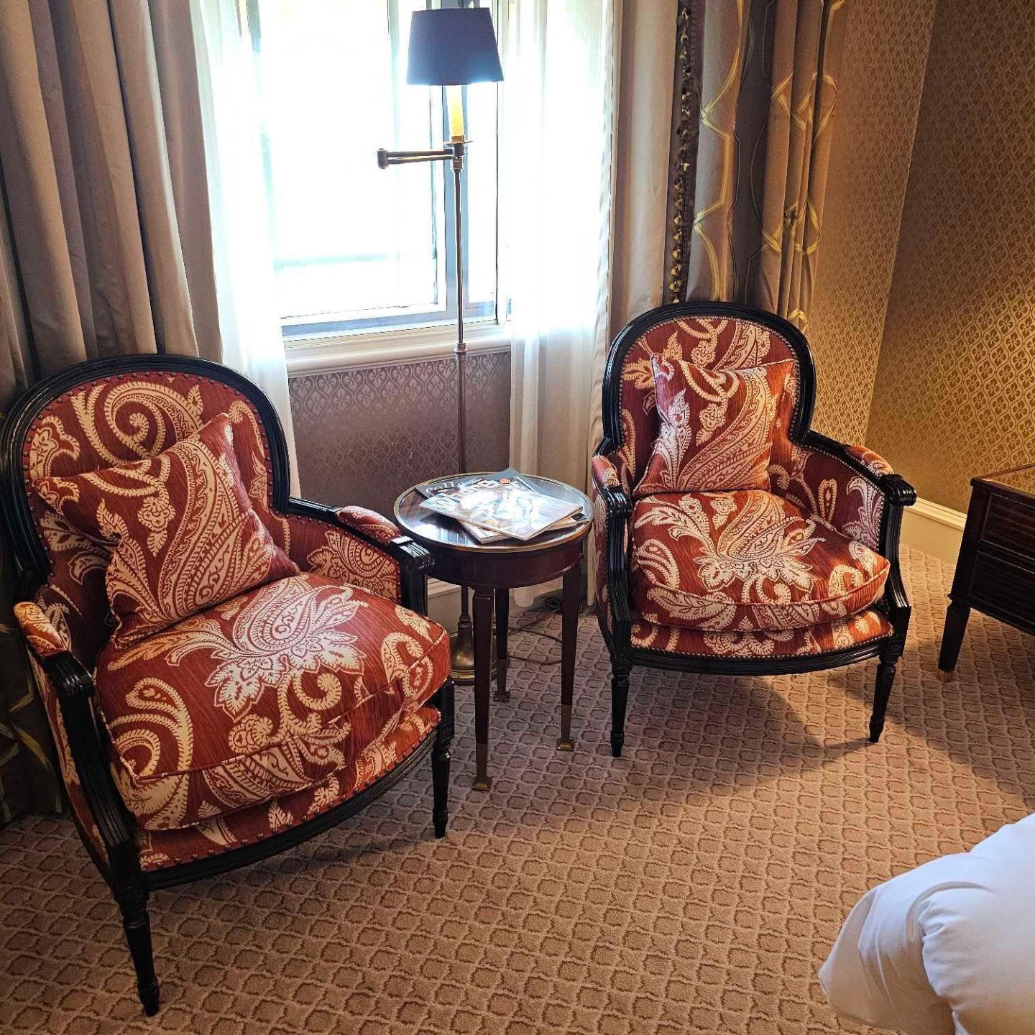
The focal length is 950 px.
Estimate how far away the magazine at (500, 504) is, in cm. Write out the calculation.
Edge pixels: (432, 512), (579, 502)
Actual size ≈ 33.8 cm
Apparent size = √((579 - 432)² + (512 - 502)²) = 147 px
Depth = focal length · actual size / apparent size = 950 · 33.8 / 147 = 218.4 cm
